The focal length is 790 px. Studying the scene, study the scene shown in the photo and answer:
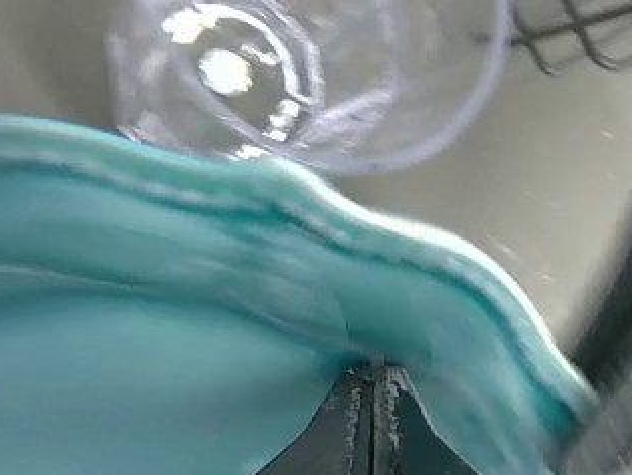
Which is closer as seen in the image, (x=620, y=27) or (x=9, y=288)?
(x=9, y=288)

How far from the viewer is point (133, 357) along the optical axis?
0.126 meters

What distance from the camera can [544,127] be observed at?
290 millimetres

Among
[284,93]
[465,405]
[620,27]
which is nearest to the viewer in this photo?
[465,405]

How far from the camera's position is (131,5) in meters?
0.233

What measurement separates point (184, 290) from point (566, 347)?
0.647 feet

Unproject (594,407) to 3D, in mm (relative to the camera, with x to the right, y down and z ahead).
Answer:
(51, 31, 140)

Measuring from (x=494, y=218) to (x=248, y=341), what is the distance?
0.548 ft

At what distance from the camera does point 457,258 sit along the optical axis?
0.451ft

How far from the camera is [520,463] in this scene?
0.492ft

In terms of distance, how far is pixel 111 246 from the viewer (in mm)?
122

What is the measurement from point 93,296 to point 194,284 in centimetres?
1.6

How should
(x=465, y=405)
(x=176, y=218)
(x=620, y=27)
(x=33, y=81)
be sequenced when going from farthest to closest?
1. (x=620, y=27)
2. (x=33, y=81)
3. (x=465, y=405)
4. (x=176, y=218)

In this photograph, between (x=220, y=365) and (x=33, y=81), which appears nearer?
(x=220, y=365)

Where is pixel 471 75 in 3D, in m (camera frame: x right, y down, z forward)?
(0.055, -0.057, 0.279)

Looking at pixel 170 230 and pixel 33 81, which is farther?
pixel 33 81

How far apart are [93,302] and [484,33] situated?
7.97 inches

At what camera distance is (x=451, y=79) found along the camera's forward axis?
276 millimetres

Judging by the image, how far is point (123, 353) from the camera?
0.126 meters

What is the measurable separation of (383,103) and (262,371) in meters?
0.152

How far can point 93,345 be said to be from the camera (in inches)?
4.92

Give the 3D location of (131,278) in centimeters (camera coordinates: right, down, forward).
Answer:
(-2.8, 0.7, 12.4)

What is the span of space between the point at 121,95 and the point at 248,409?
0.130 meters
